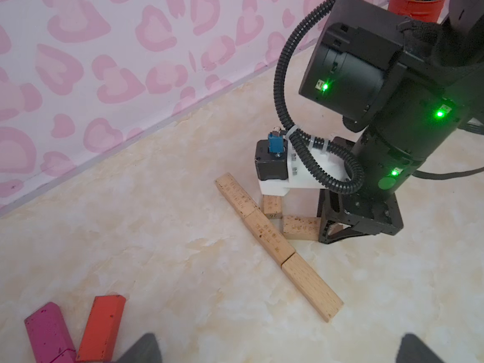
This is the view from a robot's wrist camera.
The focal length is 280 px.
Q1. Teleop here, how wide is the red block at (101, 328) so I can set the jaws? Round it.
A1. 3 centimeters

